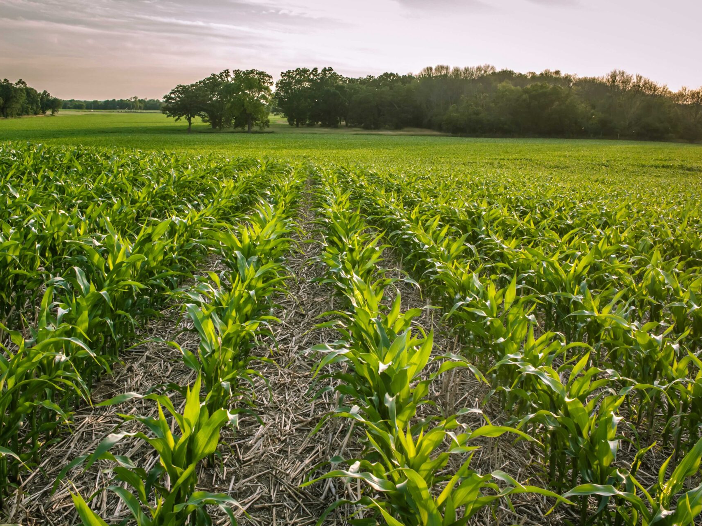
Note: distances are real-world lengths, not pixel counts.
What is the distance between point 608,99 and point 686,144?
19.9 m

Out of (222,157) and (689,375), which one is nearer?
(689,375)

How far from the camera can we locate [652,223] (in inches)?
290

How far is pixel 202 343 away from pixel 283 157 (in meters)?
19.2

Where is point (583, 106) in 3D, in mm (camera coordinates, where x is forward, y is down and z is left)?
(68116, -23431, -34708)

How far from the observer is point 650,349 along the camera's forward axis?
279 centimetres

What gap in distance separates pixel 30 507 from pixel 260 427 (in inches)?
48.2

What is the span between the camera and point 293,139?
47.6 meters

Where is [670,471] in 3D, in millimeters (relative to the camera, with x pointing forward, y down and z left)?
(2722, 1242, -1892)

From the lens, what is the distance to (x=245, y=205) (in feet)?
27.5

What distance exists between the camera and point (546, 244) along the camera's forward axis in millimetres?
5866

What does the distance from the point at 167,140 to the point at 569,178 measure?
33.6 metres

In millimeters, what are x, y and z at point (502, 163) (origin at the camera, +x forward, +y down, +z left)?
(24801, -5475, -8281)

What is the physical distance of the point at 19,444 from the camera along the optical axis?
2.42 metres

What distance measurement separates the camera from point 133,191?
21.3ft

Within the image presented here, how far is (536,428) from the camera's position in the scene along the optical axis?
2.53 metres

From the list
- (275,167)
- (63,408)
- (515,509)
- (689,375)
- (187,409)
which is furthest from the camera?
(275,167)

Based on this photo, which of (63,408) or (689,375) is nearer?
(63,408)

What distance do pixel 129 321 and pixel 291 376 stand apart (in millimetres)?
1369

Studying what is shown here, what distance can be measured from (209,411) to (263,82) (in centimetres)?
7078

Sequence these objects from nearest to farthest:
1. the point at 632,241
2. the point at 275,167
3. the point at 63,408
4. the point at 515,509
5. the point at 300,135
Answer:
the point at 515,509 < the point at 63,408 < the point at 632,241 < the point at 275,167 < the point at 300,135

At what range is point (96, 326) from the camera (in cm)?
281
